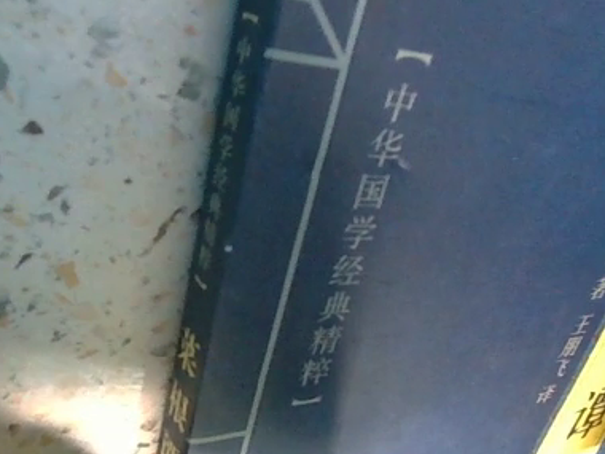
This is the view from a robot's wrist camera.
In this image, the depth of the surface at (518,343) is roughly 109 millimeters.
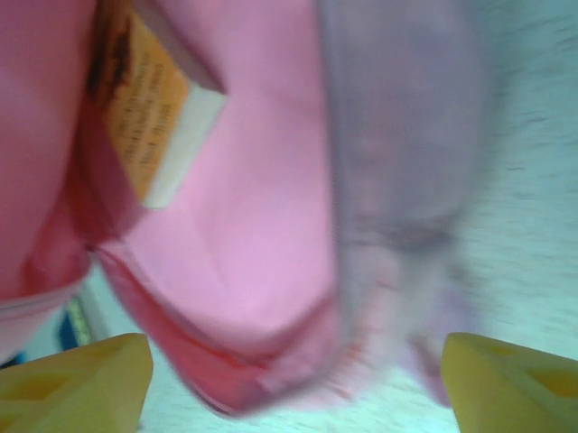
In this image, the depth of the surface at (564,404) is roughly 58 millimeters.
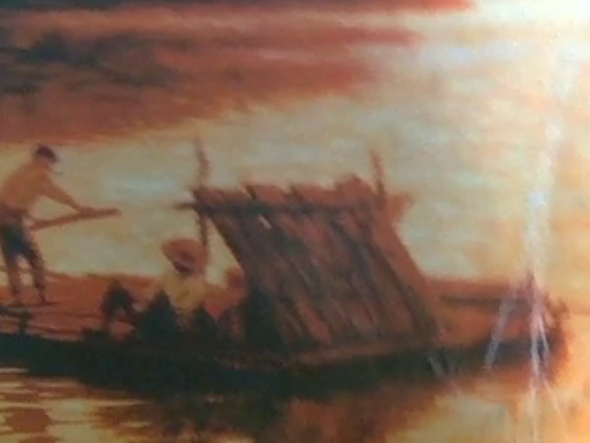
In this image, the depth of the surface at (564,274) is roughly 100 millimeters.
